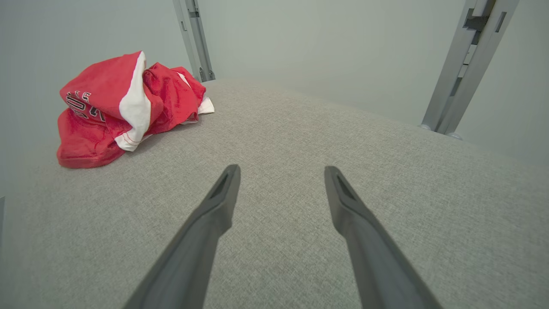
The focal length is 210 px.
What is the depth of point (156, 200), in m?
0.215
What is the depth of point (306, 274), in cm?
14.6
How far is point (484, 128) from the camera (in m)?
0.468
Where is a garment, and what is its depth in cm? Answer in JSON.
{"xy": [128, 101], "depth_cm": 27.1}
